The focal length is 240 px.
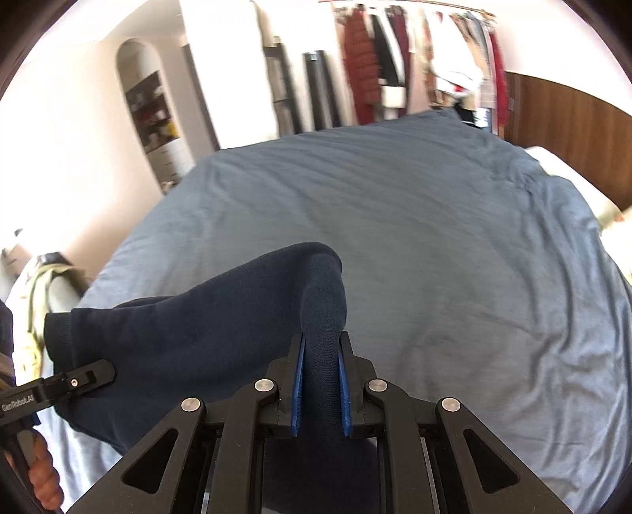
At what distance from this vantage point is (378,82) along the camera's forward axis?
0.910m

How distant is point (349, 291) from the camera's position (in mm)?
384

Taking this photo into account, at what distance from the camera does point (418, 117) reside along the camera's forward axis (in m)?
0.996

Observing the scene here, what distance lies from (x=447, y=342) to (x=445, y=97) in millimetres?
1283

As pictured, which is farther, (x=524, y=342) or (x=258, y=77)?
(x=258, y=77)

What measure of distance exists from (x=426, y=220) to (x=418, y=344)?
0.936 feet

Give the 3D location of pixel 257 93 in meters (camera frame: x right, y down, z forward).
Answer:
(-0.434, -1.224, 1.297)

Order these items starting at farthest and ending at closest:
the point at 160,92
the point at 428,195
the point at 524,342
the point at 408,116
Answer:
the point at 160,92 > the point at 408,116 > the point at 428,195 > the point at 524,342

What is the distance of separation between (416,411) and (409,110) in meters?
1.406

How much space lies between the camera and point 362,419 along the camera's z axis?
0.063m

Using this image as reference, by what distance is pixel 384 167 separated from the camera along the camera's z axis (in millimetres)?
686

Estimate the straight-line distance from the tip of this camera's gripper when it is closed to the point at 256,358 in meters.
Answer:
0.037

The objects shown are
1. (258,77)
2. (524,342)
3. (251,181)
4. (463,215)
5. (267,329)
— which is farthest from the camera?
(258,77)

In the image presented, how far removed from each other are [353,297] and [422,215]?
26.1cm

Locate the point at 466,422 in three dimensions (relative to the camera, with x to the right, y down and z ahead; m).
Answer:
(0.042, 0.043, 0.051)

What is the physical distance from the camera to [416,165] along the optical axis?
2.199 feet

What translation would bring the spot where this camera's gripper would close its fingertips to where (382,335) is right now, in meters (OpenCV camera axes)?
(0.084, 0.049, 0.190)

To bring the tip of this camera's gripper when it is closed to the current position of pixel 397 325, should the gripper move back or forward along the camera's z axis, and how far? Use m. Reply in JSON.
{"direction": "forward", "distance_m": 0.197}

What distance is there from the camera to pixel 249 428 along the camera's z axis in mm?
54

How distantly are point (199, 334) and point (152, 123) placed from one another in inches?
163.64

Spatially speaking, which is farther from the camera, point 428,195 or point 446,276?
point 428,195

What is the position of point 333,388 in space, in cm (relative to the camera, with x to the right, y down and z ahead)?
(0.5, 4.6, 8.9)

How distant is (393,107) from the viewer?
3.173ft

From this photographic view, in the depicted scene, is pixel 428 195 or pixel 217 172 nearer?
pixel 428 195

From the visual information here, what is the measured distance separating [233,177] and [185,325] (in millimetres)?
875

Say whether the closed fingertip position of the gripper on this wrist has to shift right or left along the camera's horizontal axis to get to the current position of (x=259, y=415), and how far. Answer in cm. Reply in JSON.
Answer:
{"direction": "left", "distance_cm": 2.0}

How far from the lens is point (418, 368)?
0.906 ft
